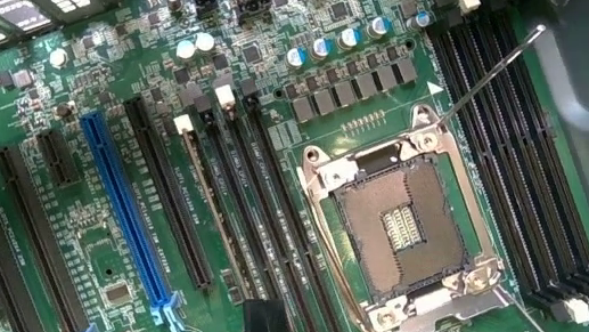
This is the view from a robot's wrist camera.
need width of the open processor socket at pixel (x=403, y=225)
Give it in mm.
The estimated width of the open processor socket at pixel (x=403, y=225) is 77 millimetres.

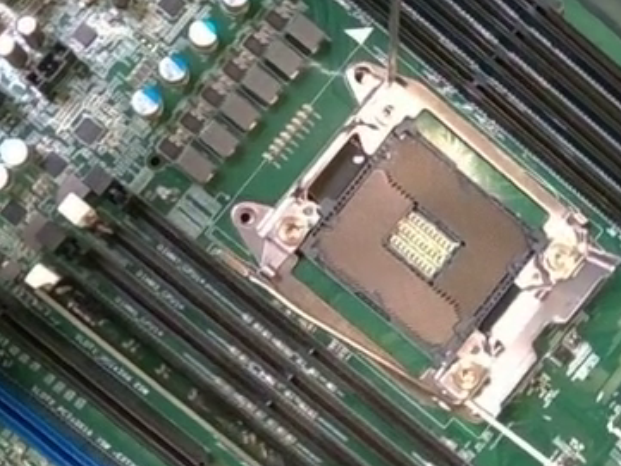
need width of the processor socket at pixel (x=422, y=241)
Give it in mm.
The estimated width of the processor socket at pixel (x=422, y=241) is 60 millimetres.

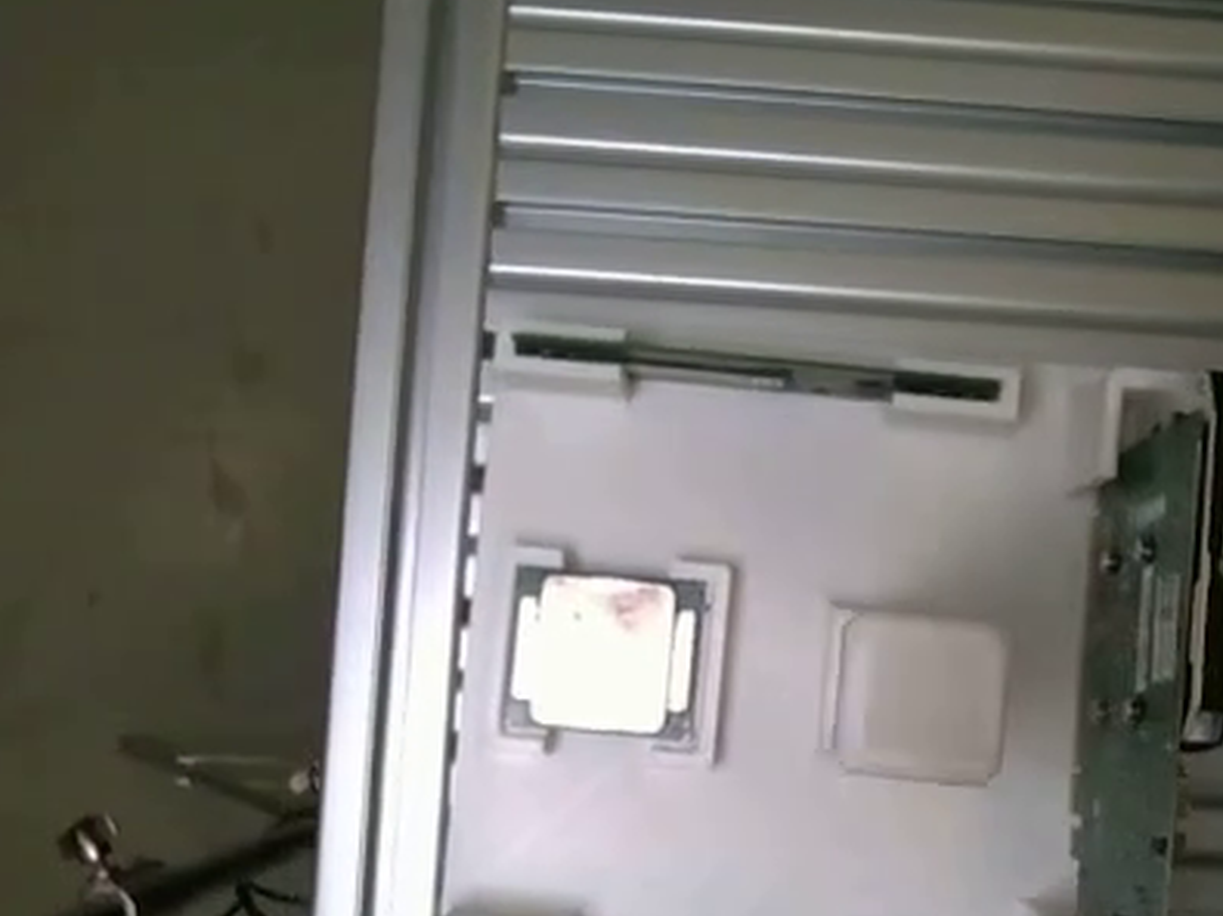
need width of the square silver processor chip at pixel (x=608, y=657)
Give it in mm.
The estimated width of the square silver processor chip at pixel (x=608, y=657) is 54 millimetres.

